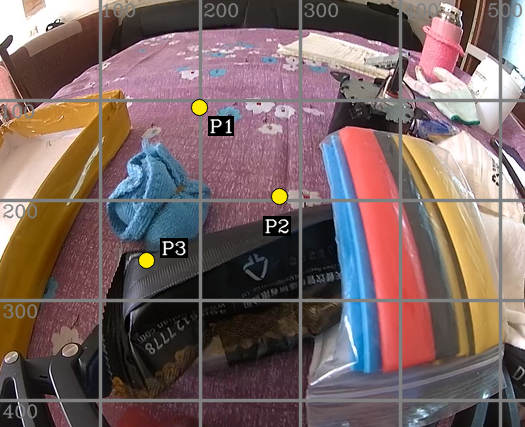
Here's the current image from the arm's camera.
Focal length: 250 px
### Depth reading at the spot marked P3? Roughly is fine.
That's 0.08 meters.

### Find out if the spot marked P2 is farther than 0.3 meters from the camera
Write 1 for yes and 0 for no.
0

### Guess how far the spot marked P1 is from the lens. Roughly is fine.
0.22 meters.

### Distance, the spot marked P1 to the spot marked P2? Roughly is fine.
They're about 0.13 meters apart.

